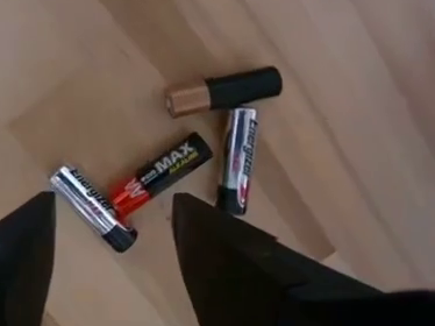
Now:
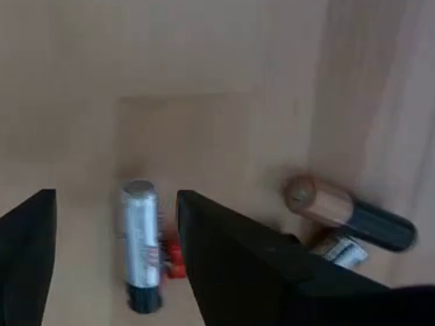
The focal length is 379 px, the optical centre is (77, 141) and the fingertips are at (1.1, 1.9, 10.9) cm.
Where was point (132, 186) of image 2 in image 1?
[55, 172]
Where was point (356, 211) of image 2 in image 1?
[212, 89]
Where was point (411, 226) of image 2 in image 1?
[270, 68]
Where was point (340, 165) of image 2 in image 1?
[189, 61]
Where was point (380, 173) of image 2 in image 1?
[227, 43]
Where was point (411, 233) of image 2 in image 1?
[276, 72]
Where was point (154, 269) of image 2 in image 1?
[104, 215]
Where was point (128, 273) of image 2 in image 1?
[96, 229]
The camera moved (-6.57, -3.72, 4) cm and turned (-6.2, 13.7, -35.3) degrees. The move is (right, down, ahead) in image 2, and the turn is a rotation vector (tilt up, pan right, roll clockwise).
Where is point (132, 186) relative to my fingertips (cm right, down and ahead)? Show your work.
Match in image 1: (55, 172)
Lens distortion: small
Without the rotation = (55, 172) rotated by (6.2, -13.7, 35.3) degrees = (-35, 86)
Parallax in x = -35 - 132 = -167 px
Pixels from centre = -35 - 77 = -112 px
Depth = (focal length * move right - pixels from centre * move ahead) / parallax = (379 * (-6.57) - (-112) * 4) / (-167) = (-2490.03 - (-448)) / (-167) = -2042.03 / (-167) = 12.2 cm
Right of the camera = (x - centre x) * depth / focal length = (132 - 77) * 12.2 / 379 = 1.8 cm
Down from the camera = (y - centre y) * depth / focal length = (186 - 141) * 12.2 / 379 = 1.4 cm
Offset = (right, down, depth) - fingertips = (1.8, 1.4, 12.2) - (1.1, 1.9, 10.9) = (0.7, -0.5, 1.3) cm
Between the fingers? maybe
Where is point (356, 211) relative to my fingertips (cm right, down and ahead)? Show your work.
Match in image 1: (212, 89)
Lens distortion: small
Without the rotation = (212, 89) rotated by (6.2, -13.7, 35.3) degrees = (139, 111)
Parallax in x = 139 - 356 = -217 px
Pixels from centre = 139 - 77 = 62 px
Depth = (focal length * move right - pixels from centre * move ahead) / parallax = (379 * (-6.57) - 62 * 4) / (-217) = (-2490.03 - 248) / (-217) = -2738.03 / (-217) = 12.6 cm
Right of the camera = (x - centre x) * depth / focal length = (356 - 77) * 12.6 / 379 = 9.3 cm
Down from the camera = (y - centre y) * depth / focal length = (211 - 141) * 12.6 / 379 = 2.3 cm
Offset = (right, down, depth) - fingertips = (9.3, 2.3, 12.6) - (1.1, 1.9, 10.9) = (8.2, 0.4, 1.7) cm
Between the fingers? no
